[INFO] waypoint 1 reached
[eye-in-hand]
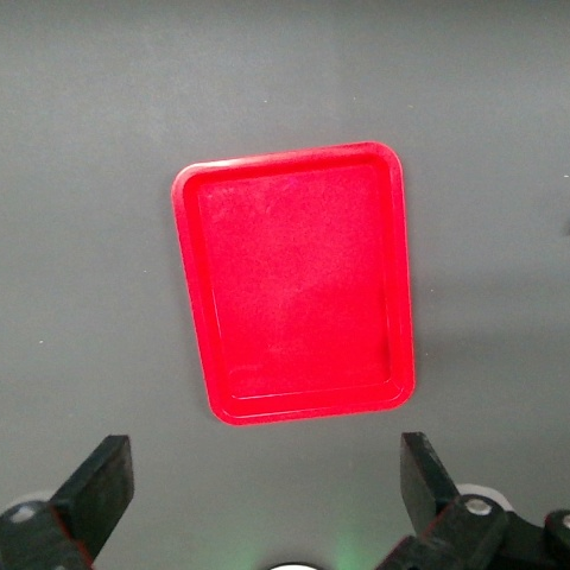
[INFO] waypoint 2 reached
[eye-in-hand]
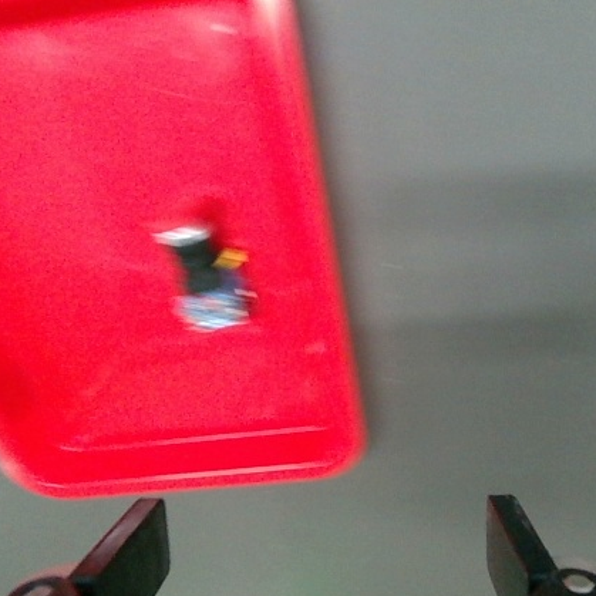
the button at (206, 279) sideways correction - left: 9cm
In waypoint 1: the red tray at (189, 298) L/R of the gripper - left
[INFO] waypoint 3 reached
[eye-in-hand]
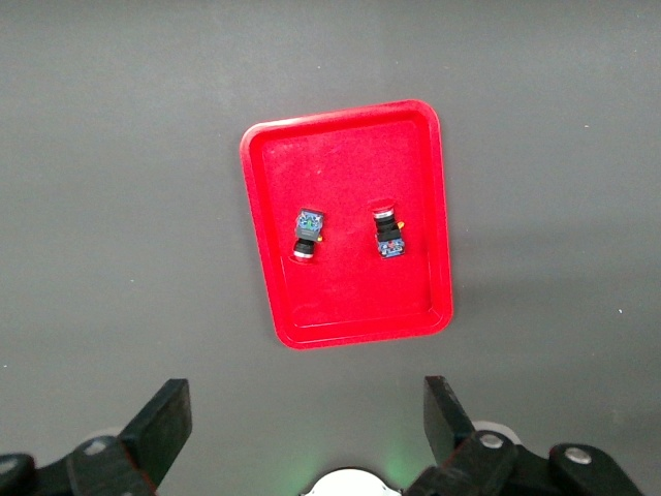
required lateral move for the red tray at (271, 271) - left
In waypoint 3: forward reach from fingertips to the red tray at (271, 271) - 42cm
